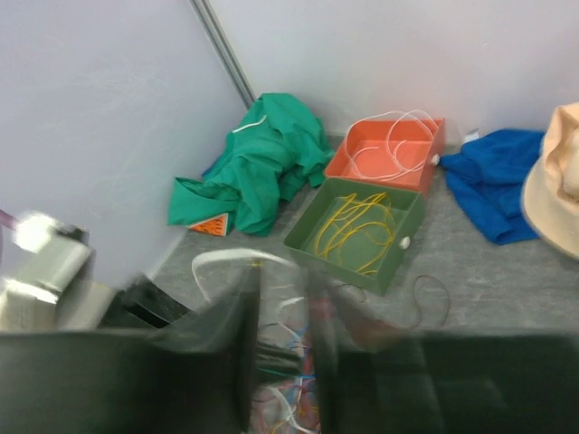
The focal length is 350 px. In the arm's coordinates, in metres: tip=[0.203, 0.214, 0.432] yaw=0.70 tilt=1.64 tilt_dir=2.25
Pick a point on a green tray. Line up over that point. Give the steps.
Green tray: at (389, 262)
Going straight down, the gripper lands: below the image
Offset right in the image ≈ 0.029 m
Offset up in the image ≈ 0.253 m
Image right, in the arm's axes = (cos(yaw), sin(yaw)) = (cos(0.70), sin(0.70)) = (0.765, 0.644)
Image up, in the arm's axes = (-sin(yaw), cos(yaw)) = (-0.644, 0.765)
Move = offset right × image right + offset up × image up = 0.029 × (0.765, 0.644) + 0.253 × (-0.644, 0.765) = (-0.141, 0.212) m
Target = tip + move = (0.203, 0.214) + (-0.141, 0.212) = (0.062, 0.426) m
Length of the move = √((-0.141)² + 0.212²) = 0.255 m
Lined up already (within 0.02 m)? 0.255 ≥ 0.02, so no
